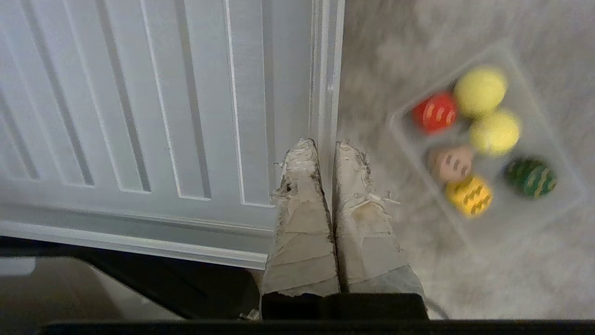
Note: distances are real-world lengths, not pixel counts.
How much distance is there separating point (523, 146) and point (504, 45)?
0.517 feet

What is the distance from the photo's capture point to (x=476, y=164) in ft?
1.58

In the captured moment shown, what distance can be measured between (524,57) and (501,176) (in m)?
0.18

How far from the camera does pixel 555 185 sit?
47.9cm

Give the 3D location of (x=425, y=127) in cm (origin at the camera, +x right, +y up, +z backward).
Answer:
(18.1, 6.0, -42.6)

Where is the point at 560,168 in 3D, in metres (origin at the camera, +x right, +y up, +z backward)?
(0.417, 0.002, -0.472)

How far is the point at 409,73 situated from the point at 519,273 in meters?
0.40

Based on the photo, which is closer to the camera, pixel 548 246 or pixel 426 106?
pixel 426 106

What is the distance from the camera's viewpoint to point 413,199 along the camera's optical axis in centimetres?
50.6

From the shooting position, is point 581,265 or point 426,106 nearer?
point 426,106

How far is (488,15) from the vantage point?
43.0 centimetres

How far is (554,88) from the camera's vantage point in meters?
0.45

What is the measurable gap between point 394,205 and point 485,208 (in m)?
0.13

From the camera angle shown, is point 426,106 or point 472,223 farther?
point 472,223

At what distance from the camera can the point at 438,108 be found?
1.356 ft

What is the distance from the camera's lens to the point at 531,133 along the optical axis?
0.46 m

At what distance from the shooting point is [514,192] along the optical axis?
487mm

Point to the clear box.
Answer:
(511, 225)
